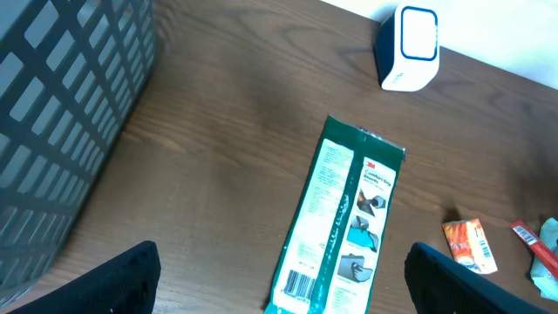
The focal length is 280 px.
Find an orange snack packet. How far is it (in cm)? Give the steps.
Location: (464, 231)
Endpoints: (453, 253), (486, 241)
Span in the image = √((486 - 453)² + (253 - 241)²) = 35 px
Actual span ≈ 4.9 cm
Distance = focal length · actual span / span in the image = 280 · 4.9 / 35 = 39.2 cm
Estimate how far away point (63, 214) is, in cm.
28.9
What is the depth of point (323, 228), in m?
0.398
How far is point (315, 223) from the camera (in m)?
0.397
